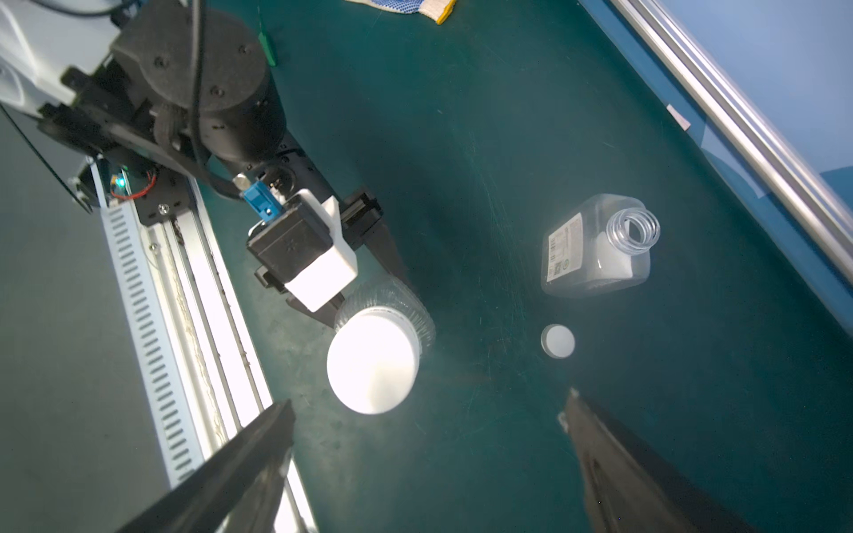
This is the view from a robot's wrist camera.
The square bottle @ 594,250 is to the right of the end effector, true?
yes
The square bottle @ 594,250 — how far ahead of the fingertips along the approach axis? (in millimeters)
202 mm
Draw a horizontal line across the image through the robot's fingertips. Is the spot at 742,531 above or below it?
below
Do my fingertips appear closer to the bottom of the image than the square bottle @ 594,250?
yes
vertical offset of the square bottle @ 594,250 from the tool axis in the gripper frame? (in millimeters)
44 mm down
